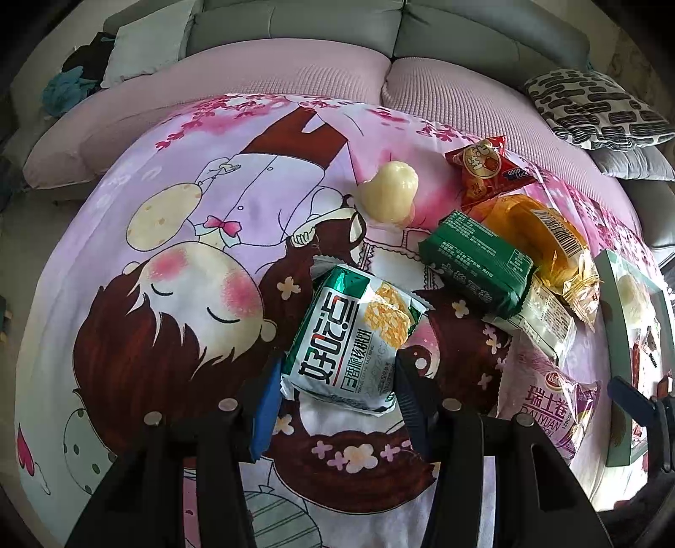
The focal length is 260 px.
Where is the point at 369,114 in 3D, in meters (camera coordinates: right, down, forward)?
(0.038, -0.204, 0.248)

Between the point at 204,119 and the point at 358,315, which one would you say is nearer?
the point at 358,315

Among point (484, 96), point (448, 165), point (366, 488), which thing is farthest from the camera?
point (484, 96)

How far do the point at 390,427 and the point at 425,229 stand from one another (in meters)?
0.136

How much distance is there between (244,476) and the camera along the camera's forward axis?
10.1cm

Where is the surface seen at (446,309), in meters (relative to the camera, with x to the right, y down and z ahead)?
(0.069, 0.012, 0.152)

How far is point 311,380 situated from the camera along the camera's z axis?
10.7 cm

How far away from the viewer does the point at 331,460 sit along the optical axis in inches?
4.36

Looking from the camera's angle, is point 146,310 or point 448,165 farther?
point 448,165

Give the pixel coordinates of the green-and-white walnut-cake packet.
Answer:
(352, 337)

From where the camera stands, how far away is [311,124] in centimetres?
22.0

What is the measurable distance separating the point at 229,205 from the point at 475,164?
0.647 feet

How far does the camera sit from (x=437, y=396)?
0.082m

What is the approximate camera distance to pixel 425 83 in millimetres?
351

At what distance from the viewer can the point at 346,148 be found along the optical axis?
203mm

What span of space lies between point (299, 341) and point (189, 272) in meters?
0.085

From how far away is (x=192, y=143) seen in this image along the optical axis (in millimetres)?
198

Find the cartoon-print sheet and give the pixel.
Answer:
(168, 235)

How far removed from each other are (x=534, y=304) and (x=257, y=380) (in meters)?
0.174
